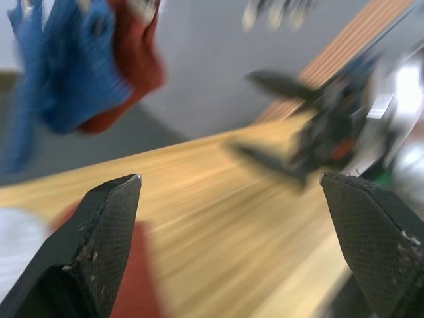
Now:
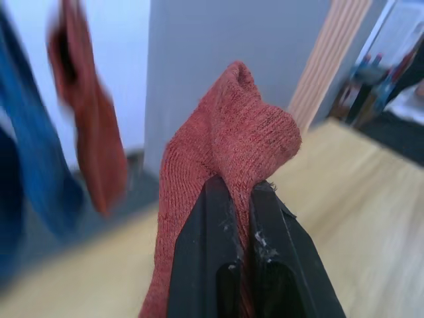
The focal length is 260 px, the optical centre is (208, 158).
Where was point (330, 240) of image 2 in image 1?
[277, 194]
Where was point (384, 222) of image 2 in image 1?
[313, 193]
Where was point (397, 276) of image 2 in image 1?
[307, 224]
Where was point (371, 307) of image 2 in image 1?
[286, 233]
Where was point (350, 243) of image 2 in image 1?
[288, 199]
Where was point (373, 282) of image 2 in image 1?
[292, 223]
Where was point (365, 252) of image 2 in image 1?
[294, 207]
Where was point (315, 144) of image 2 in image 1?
[291, 128]
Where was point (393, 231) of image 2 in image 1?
[316, 200]
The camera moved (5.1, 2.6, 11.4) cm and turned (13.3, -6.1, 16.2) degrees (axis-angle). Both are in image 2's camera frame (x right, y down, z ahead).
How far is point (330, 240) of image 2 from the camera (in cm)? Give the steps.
Match in image 1: (277, 194)
Lens distortion: small
Without the rotation = (277, 194) rotated by (-13.3, 6.1, -16.2) degrees = (329, 233)
Parallax in y = 233 - 240 = -7 px, too small to triangulate
Depth ≈ 24.1 cm
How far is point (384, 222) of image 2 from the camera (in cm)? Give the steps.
Match in image 1: (313, 193)
Lens distortion: too large to triangulate
Depth ≈ 27.6 cm
